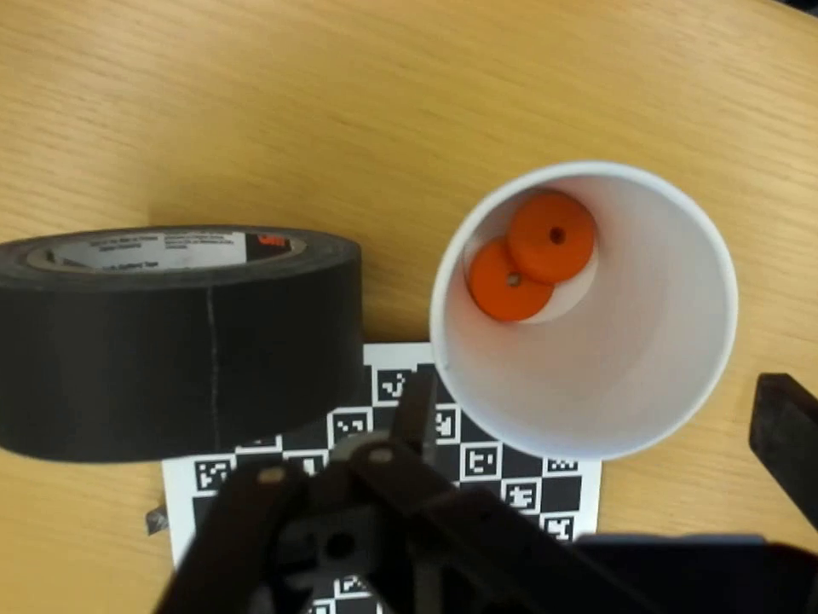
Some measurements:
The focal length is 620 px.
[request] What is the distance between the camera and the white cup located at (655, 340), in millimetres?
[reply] The white cup located at (655, 340) sits about 215 mm away.
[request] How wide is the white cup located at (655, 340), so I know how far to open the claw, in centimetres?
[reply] 8.7 cm wide.
